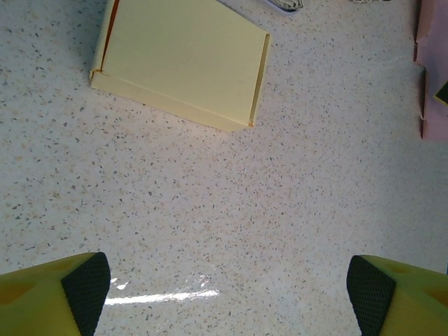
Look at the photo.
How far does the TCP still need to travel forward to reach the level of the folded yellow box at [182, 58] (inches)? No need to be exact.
7 in.

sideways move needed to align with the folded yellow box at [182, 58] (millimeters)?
40 mm left.

